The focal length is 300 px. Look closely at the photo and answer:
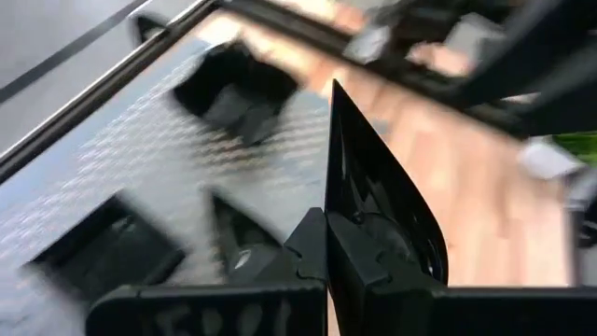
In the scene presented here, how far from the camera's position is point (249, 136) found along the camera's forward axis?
0.266 meters

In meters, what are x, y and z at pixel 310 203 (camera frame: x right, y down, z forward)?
(0.007, 0.028, 0.252)

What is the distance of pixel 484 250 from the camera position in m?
0.429

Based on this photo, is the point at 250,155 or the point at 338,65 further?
the point at 338,65

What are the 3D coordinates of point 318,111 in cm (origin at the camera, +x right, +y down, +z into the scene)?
(1.8, -6.0, 30.7)

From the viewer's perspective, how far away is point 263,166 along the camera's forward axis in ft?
0.866

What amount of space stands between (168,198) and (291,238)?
0.603 ft

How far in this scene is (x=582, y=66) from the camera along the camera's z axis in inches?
3.80

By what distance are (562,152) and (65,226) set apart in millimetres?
622

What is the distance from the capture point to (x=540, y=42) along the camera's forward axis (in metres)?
0.129

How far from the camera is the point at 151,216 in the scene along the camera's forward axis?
0.225 m

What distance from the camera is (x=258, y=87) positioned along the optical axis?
286mm

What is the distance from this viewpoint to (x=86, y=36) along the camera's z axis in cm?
169.3

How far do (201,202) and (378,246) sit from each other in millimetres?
189

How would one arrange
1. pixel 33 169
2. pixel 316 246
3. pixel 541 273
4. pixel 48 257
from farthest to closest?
1. pixel 541 273
2. pixel 33 169
3. pixel 48 257
4. pixel 316 246

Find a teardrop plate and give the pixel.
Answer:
(373,202)

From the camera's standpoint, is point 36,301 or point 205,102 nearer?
point 36,301
